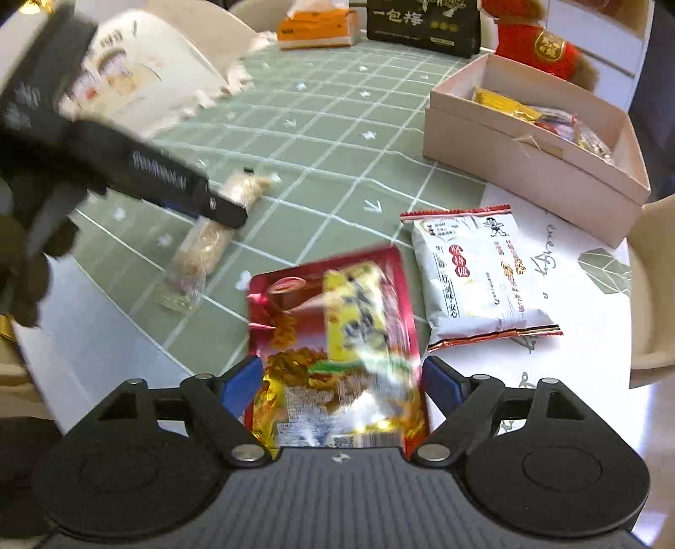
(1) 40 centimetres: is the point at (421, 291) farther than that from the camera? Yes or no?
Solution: No
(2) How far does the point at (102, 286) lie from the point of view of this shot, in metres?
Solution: Looks like 0.227 metres.
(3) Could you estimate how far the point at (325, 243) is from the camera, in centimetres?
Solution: 22.0 centimetres from the camera.
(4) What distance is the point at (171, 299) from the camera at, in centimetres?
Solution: That's 20.9 centimetres.
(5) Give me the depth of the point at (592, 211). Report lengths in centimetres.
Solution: Depth: 18.9 centimetres.
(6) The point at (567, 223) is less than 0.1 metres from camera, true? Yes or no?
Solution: No
